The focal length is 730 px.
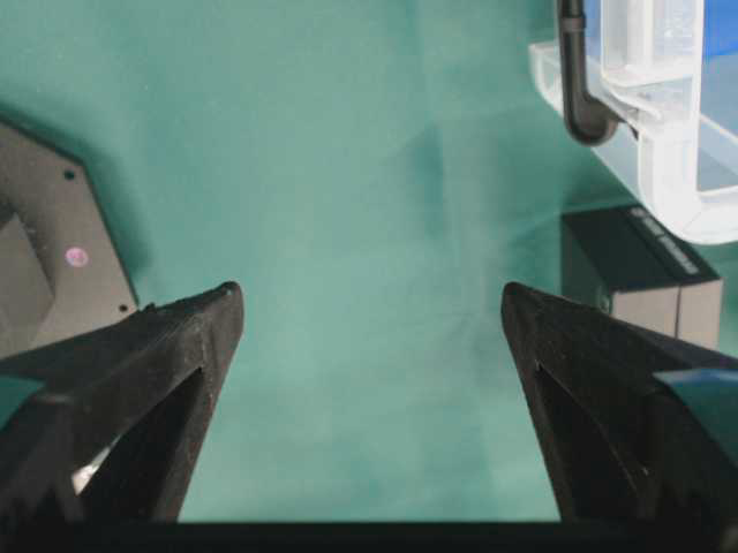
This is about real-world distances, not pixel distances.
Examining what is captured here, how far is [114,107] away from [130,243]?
7.7 centimetres

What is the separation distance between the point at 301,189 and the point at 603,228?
0.163 meters

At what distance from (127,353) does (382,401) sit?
0.366m

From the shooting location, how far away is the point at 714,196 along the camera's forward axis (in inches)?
9.44

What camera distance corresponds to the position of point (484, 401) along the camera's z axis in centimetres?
47.3

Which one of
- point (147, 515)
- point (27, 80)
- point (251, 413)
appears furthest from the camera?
point (251, 413)

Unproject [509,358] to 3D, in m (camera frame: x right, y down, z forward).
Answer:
(0.095, 0.055, 0.458)

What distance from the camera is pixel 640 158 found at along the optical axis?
0.775 feet

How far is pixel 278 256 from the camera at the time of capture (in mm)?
413

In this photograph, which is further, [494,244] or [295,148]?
[494,244]

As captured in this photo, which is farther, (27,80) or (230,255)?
(230,255)

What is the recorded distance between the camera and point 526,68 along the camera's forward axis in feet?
1.215

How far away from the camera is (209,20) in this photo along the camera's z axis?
0.350 meters

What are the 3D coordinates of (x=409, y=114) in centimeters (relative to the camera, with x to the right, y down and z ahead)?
(2.7, -8.1, 37.8)

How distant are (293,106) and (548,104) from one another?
132mm

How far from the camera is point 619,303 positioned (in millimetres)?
340

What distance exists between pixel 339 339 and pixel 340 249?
0.200 ft

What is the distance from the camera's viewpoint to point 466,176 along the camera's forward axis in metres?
0.397

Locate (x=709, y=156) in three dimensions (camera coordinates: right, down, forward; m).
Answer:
(0.132, -0.043, 0.274)

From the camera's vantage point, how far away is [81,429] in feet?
0.308

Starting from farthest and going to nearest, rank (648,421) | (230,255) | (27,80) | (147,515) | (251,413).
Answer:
(251,413)
(230,255)
(27,80)
(147,515)
(648,421)

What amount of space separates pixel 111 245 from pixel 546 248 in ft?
0.787

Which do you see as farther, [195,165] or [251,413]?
[251,413]
